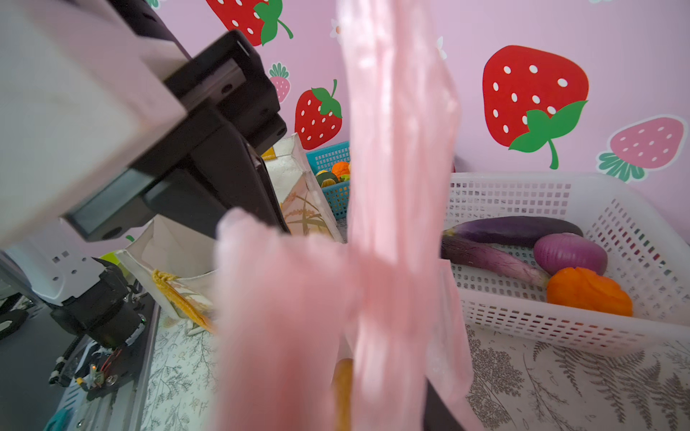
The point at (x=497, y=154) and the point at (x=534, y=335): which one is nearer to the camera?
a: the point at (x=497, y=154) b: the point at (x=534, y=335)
b
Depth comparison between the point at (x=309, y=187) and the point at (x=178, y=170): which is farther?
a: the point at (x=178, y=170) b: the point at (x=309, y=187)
b
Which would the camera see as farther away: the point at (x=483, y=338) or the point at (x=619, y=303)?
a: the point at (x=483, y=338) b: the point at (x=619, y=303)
a
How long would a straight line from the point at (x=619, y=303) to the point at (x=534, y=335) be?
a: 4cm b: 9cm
b
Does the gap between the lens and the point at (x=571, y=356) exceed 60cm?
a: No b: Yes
a
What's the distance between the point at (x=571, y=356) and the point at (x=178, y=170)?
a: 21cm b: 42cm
b
